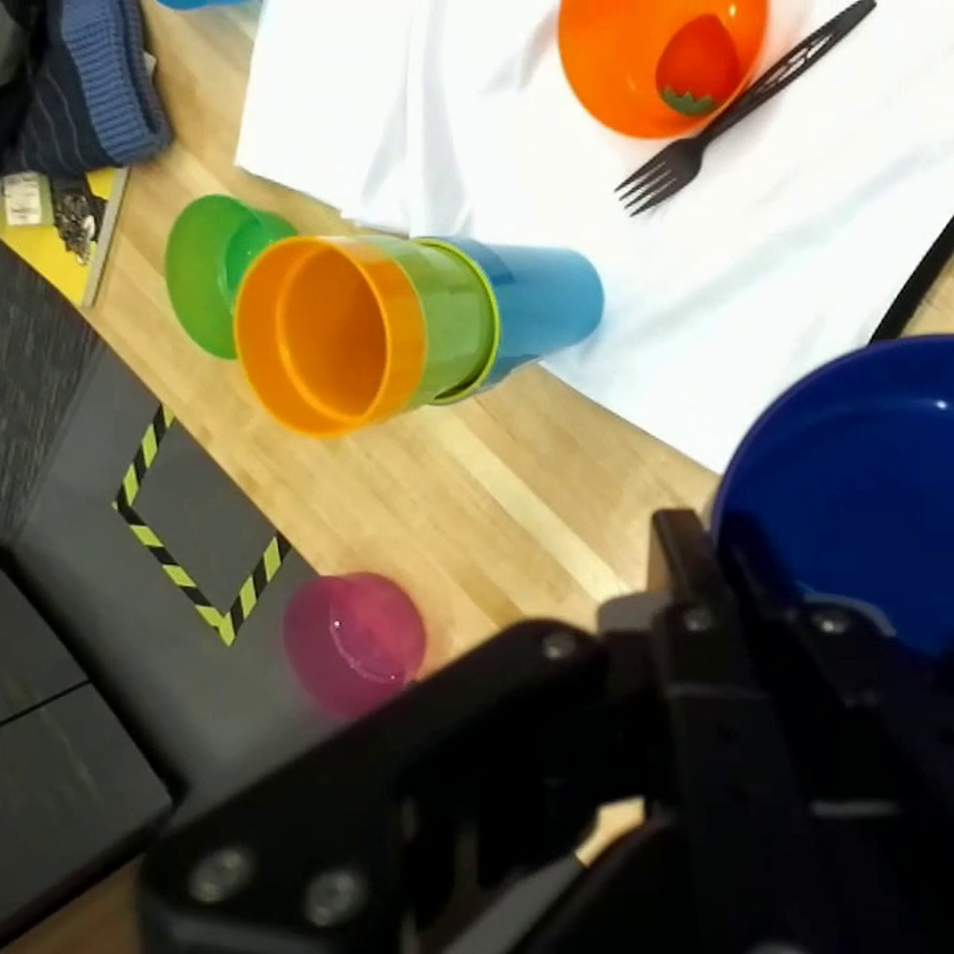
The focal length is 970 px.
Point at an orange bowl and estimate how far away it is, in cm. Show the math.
Location: (659, 54)
Endpoints: (563, 68), (751, 68)
Span in pixels = 751 - 563 = 188 px
Physical span ≈ 10.5 cm
Distance from the camera = focal length × physical span / span in pixels = 970 × 10.5 / 188 = 54.2 cm
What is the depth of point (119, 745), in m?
2.45
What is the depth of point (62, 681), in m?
2.46
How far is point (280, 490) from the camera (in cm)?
79.5
